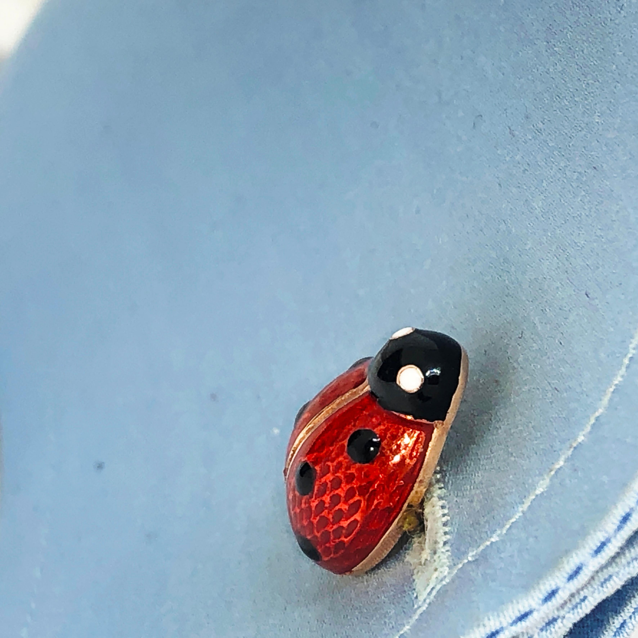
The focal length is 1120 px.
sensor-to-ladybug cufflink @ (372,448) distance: 0.073 metres
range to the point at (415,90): 0.091 metres
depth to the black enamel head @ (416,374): 0.071 metres
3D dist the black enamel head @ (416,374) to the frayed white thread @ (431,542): 0.011 metres
